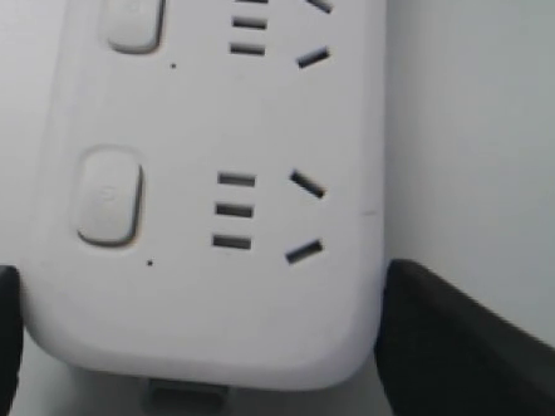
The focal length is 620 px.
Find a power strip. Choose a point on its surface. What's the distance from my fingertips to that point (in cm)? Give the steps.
Where the fingertips would meet: at (203, 333), depth ≈ 12.0 cm
Power strip: at (206, 240), depth ≈ 10.3 cm
Ahead = object depth - fingertip depth = 10.3 - 12.0 = -1.7 cm
Right of the fingertips ≈ 0.0 cm
Down from the fingertips ≈ -2.0 cm
Straight-line distance = sqrt(ahead^2 + right^2 + down^2) = sqrt((-1.7)^2 + 0.0^2 + (-2.0)^2) = 2.6 cm
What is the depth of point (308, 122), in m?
0.109
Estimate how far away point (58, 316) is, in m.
0.100
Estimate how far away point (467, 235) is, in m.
0.149
